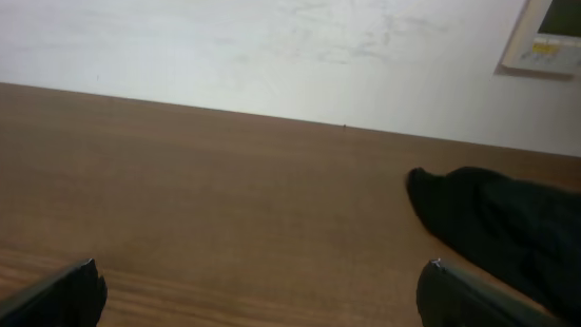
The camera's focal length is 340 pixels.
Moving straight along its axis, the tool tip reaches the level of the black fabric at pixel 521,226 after 24.3 centimeters.
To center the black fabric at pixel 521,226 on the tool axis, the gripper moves 29.3 centimeters right and 16.3 centimeters down.
